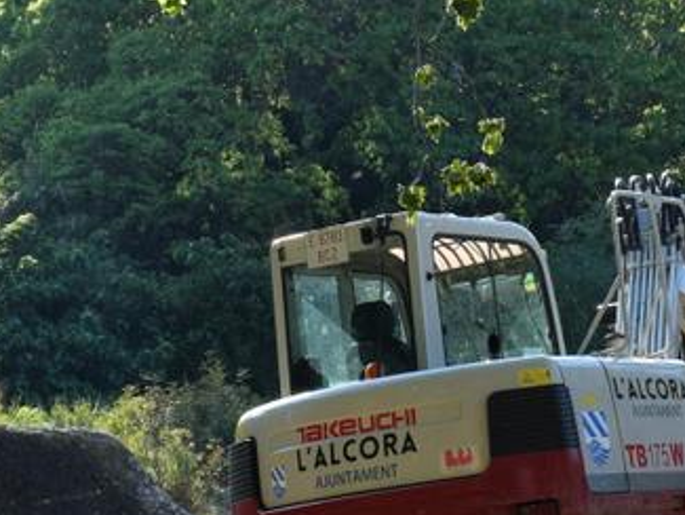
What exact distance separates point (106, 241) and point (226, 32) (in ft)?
11.8

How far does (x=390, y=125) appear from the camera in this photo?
3856cm

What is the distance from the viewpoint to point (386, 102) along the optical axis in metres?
39.6

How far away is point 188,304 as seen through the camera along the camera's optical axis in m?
38.1

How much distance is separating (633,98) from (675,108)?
65 centimetres

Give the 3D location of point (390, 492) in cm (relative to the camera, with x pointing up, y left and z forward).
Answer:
(-105, -22, 1185)

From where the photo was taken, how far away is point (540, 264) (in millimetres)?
13632

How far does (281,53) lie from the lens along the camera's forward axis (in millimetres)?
39171

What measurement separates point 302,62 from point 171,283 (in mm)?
4053

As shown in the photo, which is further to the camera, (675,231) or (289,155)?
(289,155)

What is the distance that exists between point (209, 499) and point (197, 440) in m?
3.35

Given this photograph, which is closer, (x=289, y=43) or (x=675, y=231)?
(x=675, y=231)

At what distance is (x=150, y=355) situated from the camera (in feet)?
122

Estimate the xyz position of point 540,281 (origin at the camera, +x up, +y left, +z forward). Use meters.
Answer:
(-0.12, -1.01, 13.61)

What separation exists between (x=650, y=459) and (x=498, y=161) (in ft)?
88.6

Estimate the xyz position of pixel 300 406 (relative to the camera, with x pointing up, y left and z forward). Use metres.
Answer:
(-0.68, 0.19, 12.16)

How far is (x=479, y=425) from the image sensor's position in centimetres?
1168

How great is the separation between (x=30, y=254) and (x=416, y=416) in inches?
1050

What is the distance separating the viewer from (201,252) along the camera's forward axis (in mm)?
38314

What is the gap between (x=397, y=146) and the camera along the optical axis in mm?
38887
